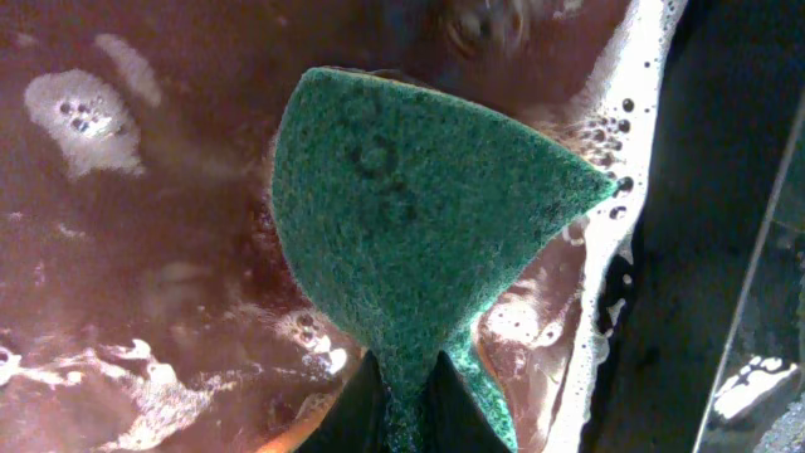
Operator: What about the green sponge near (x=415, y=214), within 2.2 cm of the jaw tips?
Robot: nope
